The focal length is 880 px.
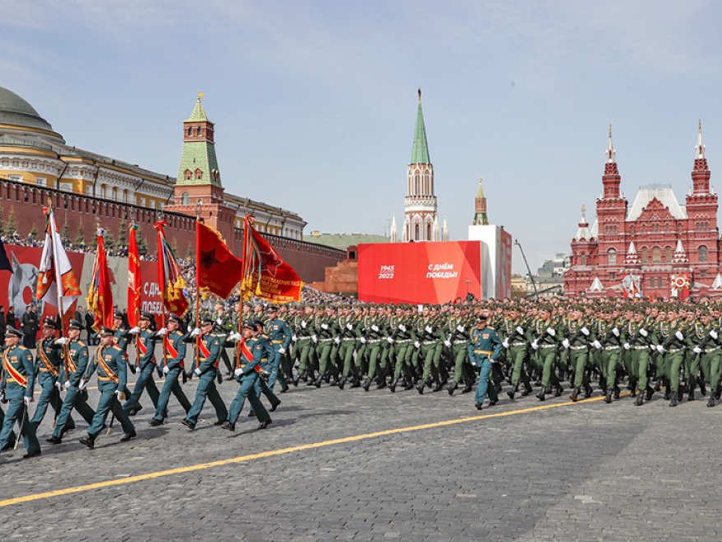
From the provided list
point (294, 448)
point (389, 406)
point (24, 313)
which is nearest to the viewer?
point (294, 448)

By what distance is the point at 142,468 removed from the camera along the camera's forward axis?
358 inches

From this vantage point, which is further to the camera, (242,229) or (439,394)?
(242,229)

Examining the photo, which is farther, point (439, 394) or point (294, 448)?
point (439, 394)

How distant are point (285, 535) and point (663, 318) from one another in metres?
11.6

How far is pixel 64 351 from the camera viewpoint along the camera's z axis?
11.1m

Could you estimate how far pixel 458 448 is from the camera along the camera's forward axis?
1026cm

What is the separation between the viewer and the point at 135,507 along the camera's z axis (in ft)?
24.3

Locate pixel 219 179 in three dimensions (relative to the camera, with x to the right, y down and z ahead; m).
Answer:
(-9.72, -6.24, 59.74)

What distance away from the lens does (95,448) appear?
408 inches

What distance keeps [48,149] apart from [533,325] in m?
47.6

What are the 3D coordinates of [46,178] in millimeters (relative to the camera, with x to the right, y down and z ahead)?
(-20568, -6019, 56743)

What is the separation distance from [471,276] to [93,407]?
46.3 m

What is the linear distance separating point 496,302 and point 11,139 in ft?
118

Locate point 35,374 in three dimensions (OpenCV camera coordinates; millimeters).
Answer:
(-3753, 1193, 9982)

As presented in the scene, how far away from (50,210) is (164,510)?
7.16 meters

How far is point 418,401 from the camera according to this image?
14792 millimetres

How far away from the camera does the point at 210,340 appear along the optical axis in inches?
469

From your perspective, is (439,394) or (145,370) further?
(439,394)

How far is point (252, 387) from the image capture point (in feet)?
38.0

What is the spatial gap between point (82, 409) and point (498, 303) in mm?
27332

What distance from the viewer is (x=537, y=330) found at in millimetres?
15730

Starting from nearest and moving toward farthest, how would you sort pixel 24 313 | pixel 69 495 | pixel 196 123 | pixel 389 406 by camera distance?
pixel 69 495, pixel 389 406, pixel 24 313, pixel 196 123
